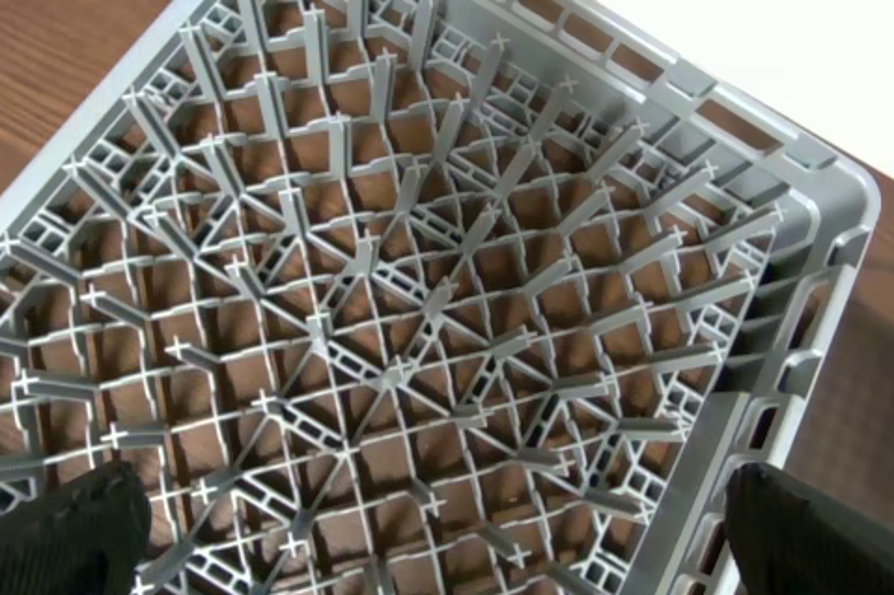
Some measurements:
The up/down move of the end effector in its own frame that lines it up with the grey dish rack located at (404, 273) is 11cm down.
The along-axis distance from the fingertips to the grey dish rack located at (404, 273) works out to 32cm.
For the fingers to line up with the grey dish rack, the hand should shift 2cm to the left.
